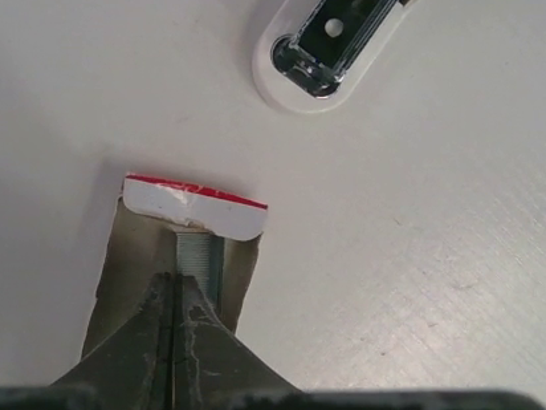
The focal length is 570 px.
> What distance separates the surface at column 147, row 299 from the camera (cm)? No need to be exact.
12 cm
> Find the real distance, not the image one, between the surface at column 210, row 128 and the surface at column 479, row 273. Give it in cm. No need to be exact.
9 cm
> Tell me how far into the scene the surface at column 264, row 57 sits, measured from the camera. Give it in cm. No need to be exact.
15 cm
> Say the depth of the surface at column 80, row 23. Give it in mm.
142 mm
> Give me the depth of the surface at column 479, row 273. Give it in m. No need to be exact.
0.17 m
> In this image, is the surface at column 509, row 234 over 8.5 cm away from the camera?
yes
